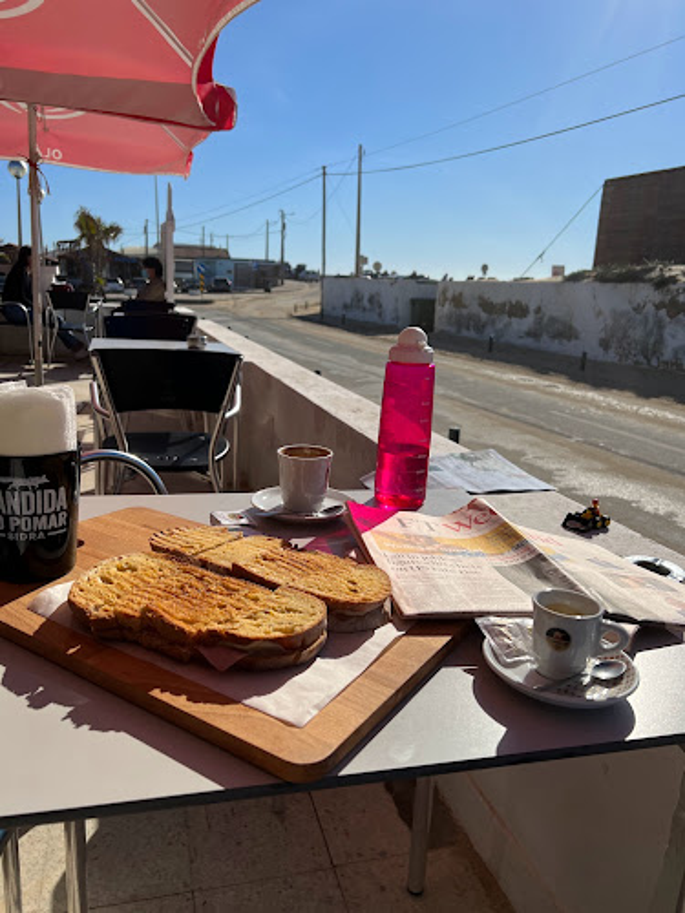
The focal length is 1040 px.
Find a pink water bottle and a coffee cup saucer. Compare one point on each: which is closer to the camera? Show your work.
Pink water bottle: pixel (406, 422), depth ≈ 121.4 cm
Coffee cup saucer: pixel (565, 687), depth ≈ 79.0 cm
Comparison: 79.0 < 121.4
Answer: coffee cup saucer
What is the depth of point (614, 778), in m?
1.065
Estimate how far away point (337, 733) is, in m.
0.725
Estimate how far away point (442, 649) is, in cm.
83.4
